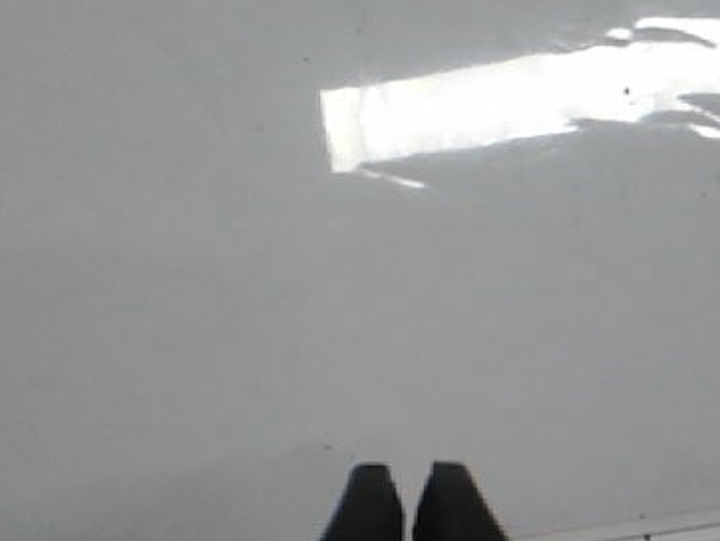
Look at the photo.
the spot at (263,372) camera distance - 14.9cm
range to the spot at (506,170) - 16.0cm
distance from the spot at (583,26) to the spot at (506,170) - 3.1cm
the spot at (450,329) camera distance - 15.2cm
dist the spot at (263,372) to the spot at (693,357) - 6.7cm
